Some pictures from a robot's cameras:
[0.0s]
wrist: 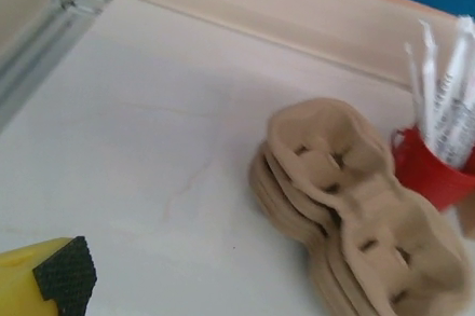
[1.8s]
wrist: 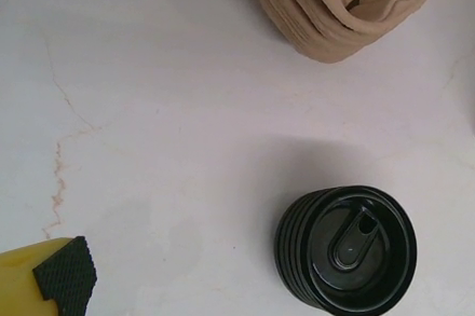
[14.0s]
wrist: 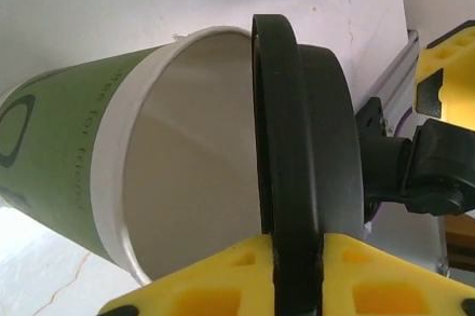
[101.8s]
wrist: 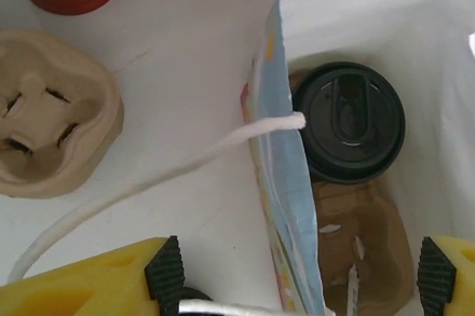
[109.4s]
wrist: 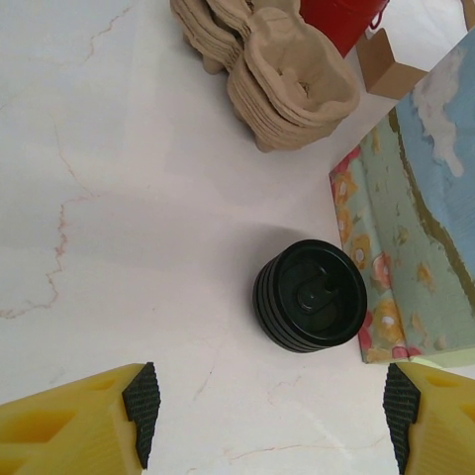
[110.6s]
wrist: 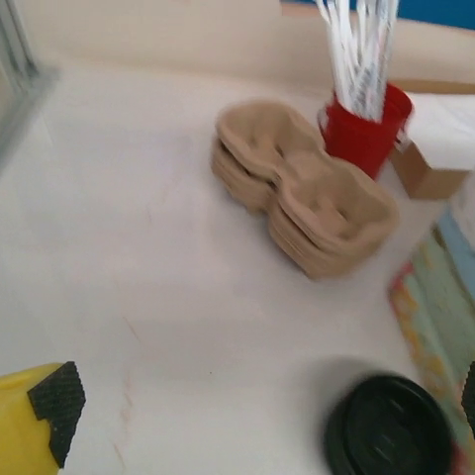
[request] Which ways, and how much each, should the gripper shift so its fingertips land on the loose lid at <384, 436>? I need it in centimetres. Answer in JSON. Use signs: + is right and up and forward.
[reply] {"right_cm": 8.8, "up_cm": -18.7, "forward_cm": 12.7}
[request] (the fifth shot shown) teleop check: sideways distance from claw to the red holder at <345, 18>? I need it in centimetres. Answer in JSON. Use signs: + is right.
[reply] {"right_cm": 8.5}
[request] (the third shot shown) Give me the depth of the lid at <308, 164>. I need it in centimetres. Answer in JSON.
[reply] {"result_cm": 8.3}
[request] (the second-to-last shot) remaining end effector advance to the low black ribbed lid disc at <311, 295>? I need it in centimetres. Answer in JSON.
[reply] {"result_cm": 20.6}
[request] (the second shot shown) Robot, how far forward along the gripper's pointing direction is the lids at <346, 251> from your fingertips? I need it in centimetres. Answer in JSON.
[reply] {"result_cm": 16.6}
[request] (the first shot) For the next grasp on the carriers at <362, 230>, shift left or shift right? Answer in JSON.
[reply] {"result": "right"}
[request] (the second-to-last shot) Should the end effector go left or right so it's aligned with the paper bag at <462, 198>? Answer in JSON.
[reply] {"result": "right"}
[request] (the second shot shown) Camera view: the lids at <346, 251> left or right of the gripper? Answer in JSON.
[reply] {"result": "right"}
